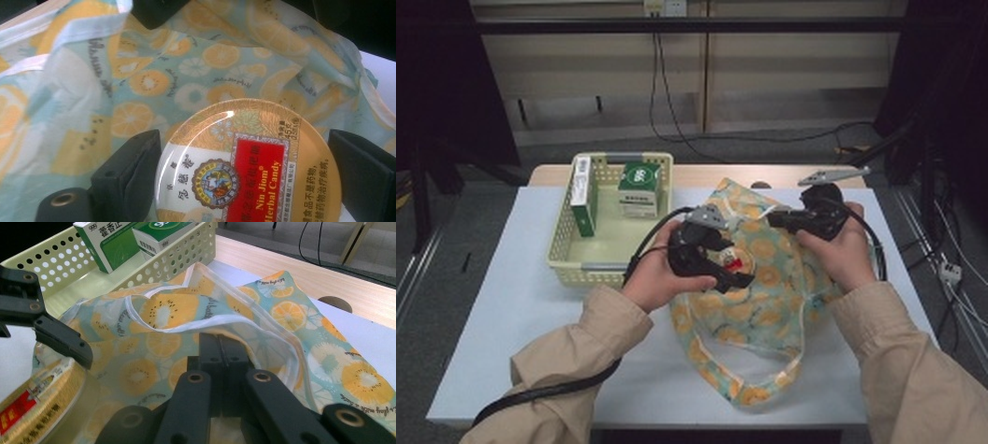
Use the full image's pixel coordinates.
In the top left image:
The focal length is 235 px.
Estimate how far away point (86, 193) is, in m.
0.062
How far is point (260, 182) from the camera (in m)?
0.074
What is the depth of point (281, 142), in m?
0.076
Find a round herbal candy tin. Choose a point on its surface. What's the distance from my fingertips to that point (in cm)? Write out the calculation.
Where the fingertips would meet: at (241, 145), depth ~ 11.4 cm
Round herbal candy tin: at (244, 181), depth ~ 7.4 cm
Ahead = object depth - fingertip depth = 7.4 - 11.4 = -4.0 cm
Right of the fingertips ~ -0.2 cm
Down from the fingertips ~ 0.9 cm
Distance = sqrt(ahead**2 + right**2 + down**2) = sqrt((-4.0)**2 + (-0.2)**2 + 0.9**2) = 4.1 cm
